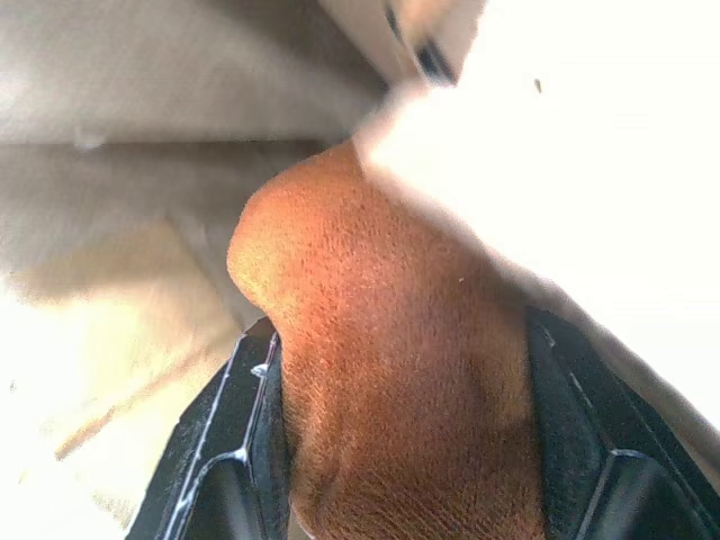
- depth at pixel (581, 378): 7.6 centimeters
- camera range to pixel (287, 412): 8.3 centimeters
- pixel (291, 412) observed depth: 8.3 centimeters
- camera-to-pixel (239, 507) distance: 6.7 centimeters
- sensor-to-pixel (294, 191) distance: 9.6 centimeters
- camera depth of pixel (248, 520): 6.8 centimeters
